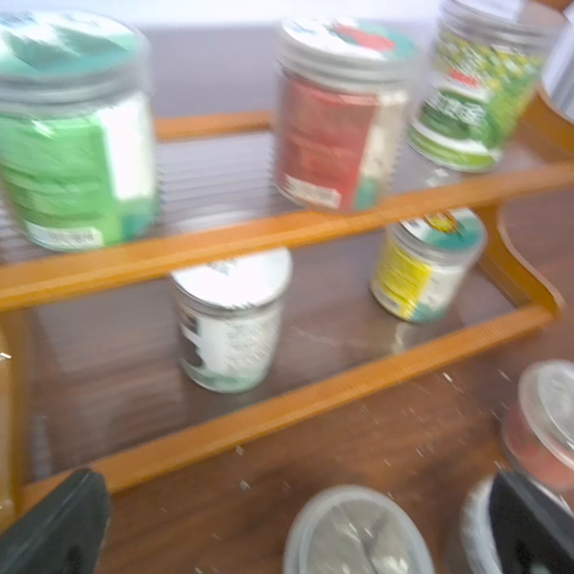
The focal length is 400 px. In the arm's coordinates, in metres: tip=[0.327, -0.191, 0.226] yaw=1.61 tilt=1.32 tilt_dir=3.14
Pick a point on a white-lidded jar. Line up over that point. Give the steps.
White-lidded jar: at (228, 295)
Going straight down, the gripper lands: below the image
Gap right in the image: about -0.026 m
Gap up in the image: about 0.133 m
Image right, in the arm's axes = (cos(yaw), sin(yaw)) = (cos(1.61), sin(1.61)) = (-0.039, 0.999)
Image up, in the arm's axes = (-sin(yaw), cos(yaw)) = (-0.999, -0.039)
Move = gap right * image right + gap up * image up = -0.026 * (-0.039, 0.999) + 0.133 * (-0.999, -0.039) = (-0.132, -0.031) m
Goal = tip + move = (0.327, -0.191) + (-0.132, -0.031) = (0.195, -0.222) m
Length of the move = sqrt((-0.132)^2 + (-0.031)^2) = 0.136 m
Lined up before the move (within 0.02 m)? 0.136 >= 0.02, so no
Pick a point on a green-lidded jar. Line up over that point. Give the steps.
Green-lidded jar: at (49, 75)
Going straight down, the gripper lands: below the image
Gap right in the image: about -0.098 m
Gap up in the image: about 0.121 m
Image right, in the arm's axes = (cos(yaw), sin(yaw)) = (cos(1.61), sin(1.61)) = (-0.039, 0.999)
Image up, in the arm's axes = (-sin(yaw), cos(yaw)) = (-0.999, -0.039)
Move = gap right * image right + gap up * image up = -0.098 * (-0.039, 0.999) + 0.121 * (-0.999, -0.039) = (-0.117, -0.103) m
Goal = tip + move = (0.327, -0.191) + (-0.117, -0.103) = (0.210, -0.294) m
Length of the move = sqrt((-0.117)^2 + (-0.103)^2) = 0.156 m
Lined up before the move (within 0.02 m)? 0.156 >= 0.02, so no
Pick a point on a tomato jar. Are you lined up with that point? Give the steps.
Tomato jar: at (344, 60)
Going straight down, the gripper lands: below the image
Gap right in the image: about 0.023 m
Gap up in the image: about 0.166 m
Image right, in the arm's axes = (cos(yaw), sin(yaw)) = (cos(1.61), sin(1.61)) = (-0.039, 0.999)
Image up, in the arm's axes = (-sin(yaw), cos(yaw)) = (-0.999, -0.039)
Move = gap right * image right + gap up * image up = 0.023 * (-0.039, 0.999) + 0.166 * (-0.999, -0.039) = (-0.167, 0.017) m
Goal = tip + move = (0.327, -0.191) + (-0.167, 0.017) = (0.160, -0.174) m
Length of the move = sqrt((-0.167)^2 + 0.017^2) = 0.168 m
Lined up (within 0.02 m)? 0.168 >= 0.02, so no
